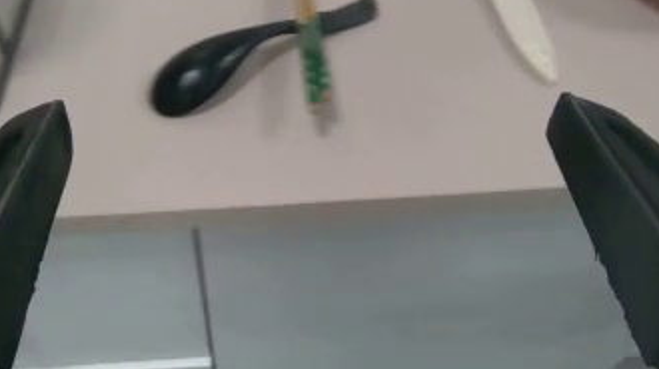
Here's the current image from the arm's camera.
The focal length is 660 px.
- The spoon @ (198,76) — depth?
- about 35.2 centimetres
- I'd like to know the distance between the spot at (214,210) and the spoon @ (198,76).
- about 7.9 centimetres
- Which has the larger distance to the camera, the spot at (398,298) or the spot at (152,144)?
- the spot at (398,298)
- Distance of the spot at (232,330) from the lens?
- about 49.3 centimetres
- The spot at (528,156) or the spot at (416,326), farther from camera?
- the spot at (416,326)
- Give me the range from the camera to the spot at (214,210).
- about 32.4 centimetres
- From the spot at (114,192), how far is the spot at (152,144)?
- about 3.6 centimetres
- How far does the spot at (114,192) lie from the point of view of this shot?
- about 32.2 centimetres
